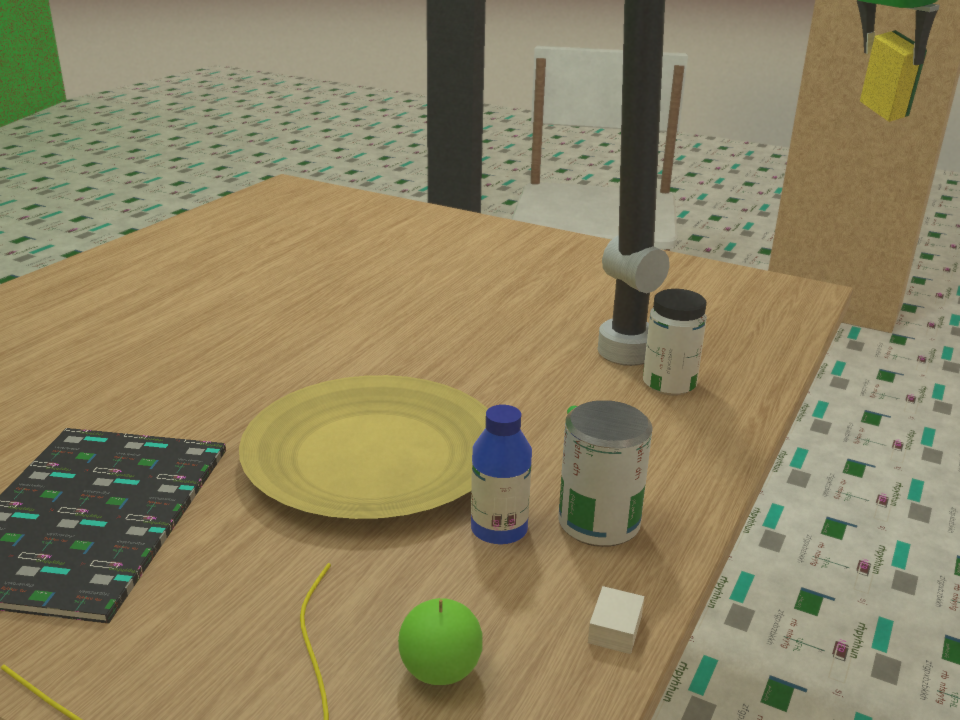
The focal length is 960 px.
Input: I'd like to know the distance between the sponge at (891, 76) and the spot at pixel (32, 481).
a. 1101 mm
b. 528 mm
Output: a
Input: Answer this for the image: the sponge at (891, 76) closer to the camera than the book at (94, 519)?
a. No
b. Yes
Output: a
Input: Estimate the camera's range to the bottle at (501, 478).
a. 804 mm
b. 1624 mm
Output: a
Input: Next: the can at (604, 472) or the spot at pixel (90, 243), which is closer to the camera?
a. the spot at pixel (90, 243)
b. the can at (604, 472)
Output: b
Input: distance camera the spot at pixel (713, 341)
a. 600 mm
b. 1199 mm
Output: b
Input: Camera distance of the spot at pixel (553, 62)?
a. 1850 mm
b. 3840 mm
c. 2665 mm
d. 5533 mm
Output: c
